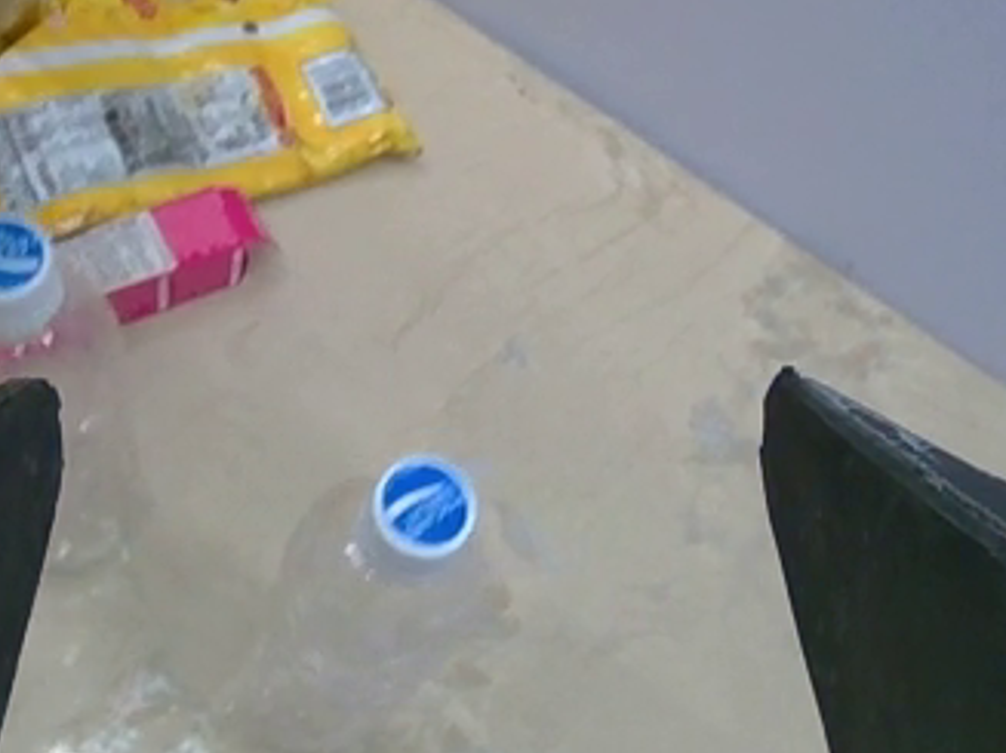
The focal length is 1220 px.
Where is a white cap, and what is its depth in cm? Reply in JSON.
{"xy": [7, 284], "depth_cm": 34.4}
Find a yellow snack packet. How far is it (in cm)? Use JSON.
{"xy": [158, 81], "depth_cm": 61.7}
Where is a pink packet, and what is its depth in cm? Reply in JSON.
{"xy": [186, 250], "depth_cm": 56.6}
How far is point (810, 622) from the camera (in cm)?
13.0
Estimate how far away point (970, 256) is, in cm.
64.9
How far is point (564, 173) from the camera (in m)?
0.691
